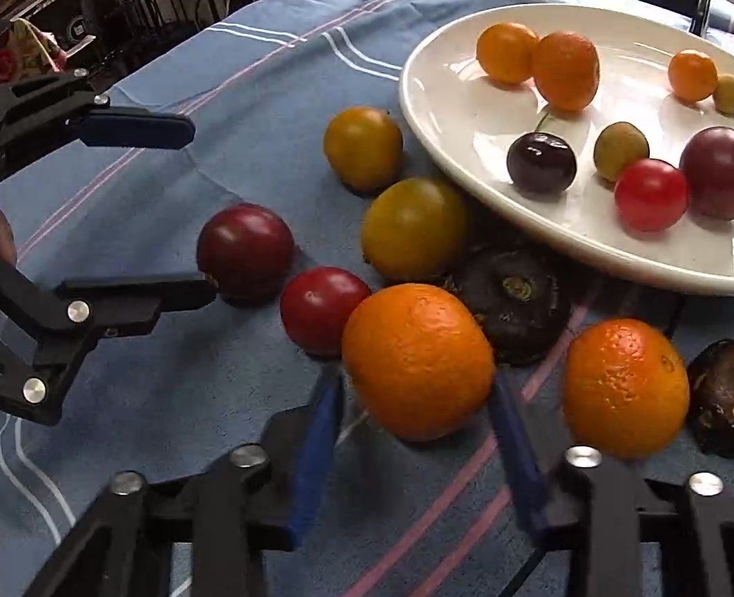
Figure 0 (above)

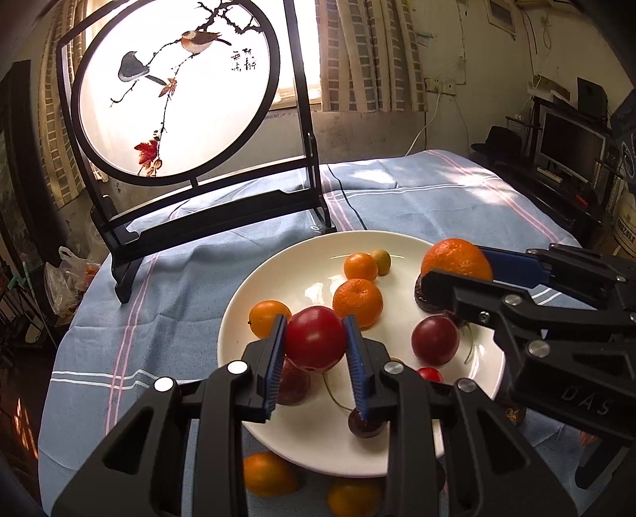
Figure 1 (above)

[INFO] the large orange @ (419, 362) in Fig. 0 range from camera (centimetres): 10.3
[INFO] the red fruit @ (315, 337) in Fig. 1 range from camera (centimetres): 9.9
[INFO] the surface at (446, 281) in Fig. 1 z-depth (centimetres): 9.7
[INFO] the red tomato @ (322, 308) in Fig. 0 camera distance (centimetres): 13.5
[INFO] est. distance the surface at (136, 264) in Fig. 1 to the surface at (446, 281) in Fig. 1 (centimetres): 44.6
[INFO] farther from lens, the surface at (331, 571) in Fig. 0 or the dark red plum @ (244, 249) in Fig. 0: dark red plum @ (244, 249) in Fig. 0
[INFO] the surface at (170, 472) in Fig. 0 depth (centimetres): 13.4
